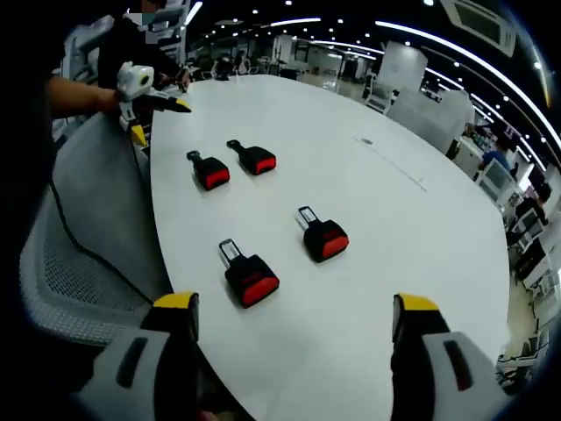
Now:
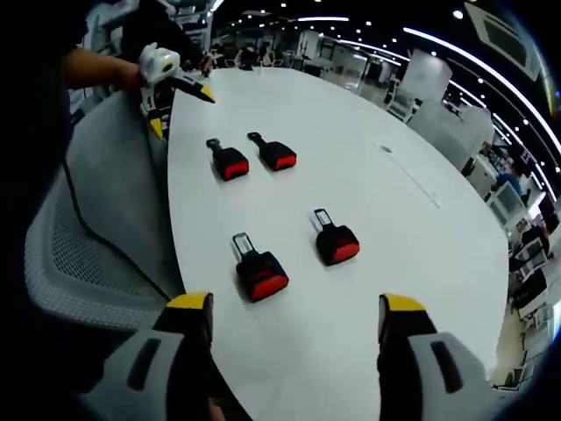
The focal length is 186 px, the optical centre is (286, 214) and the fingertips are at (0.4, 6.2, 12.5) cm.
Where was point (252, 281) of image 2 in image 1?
[243, 285]
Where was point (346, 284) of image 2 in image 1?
[339, 279]
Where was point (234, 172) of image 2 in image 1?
[215, 181]
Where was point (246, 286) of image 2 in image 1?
[237, 291]
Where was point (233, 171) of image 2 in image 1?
[214, 180]
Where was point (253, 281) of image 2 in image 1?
[243, 286]
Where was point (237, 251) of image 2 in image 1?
[224, 258]
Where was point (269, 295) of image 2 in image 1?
[261, 298]
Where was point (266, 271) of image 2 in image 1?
[256, 274]
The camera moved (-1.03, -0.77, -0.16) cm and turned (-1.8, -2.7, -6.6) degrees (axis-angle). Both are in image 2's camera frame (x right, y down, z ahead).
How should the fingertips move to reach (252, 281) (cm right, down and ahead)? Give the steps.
In image 1: (243, 285)
Lens distortion: small
Corrected for the turn = (243, 285) rotated by (1.8, 2.7, 6.6) degrees = (245, 273)
Parallax in y = 273 − 281 = -8 px, too small to triangulate
Depth ≈ 18.4 cm
Right of the camera ≈ -3.5 cm
Down from the camera ≈ 7.0 cm
Offset = (right, down, depth) − fingertips = (-3.5, 7.0, 18.4) − (0.4, 6.2, 12.5) = (-3.9, 0.8, 5.9) cm
Between the fingers? no
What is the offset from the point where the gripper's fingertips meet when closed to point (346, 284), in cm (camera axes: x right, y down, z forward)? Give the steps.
In image 1: (339, 279)
Lens distortion: small
Corrected for the turn = (339, 279) rotated by (1.8, 2.7, 6.6) degrees = (340, 280)
Parallax in x = 340 − 346 = -6 px, too small to triangulate
Depth ≈ 22.3 cm
Right of the camera ≈ 8.0 cm
Down from the camera ≈ 9.2 cm
Offset = (right, down, depth) − fingertips = (8.0, 9.2, 22.3) − (0.4, 6.2, 12.5) = (7.6, 3.0, 9.8) cm
Between the fingers? no
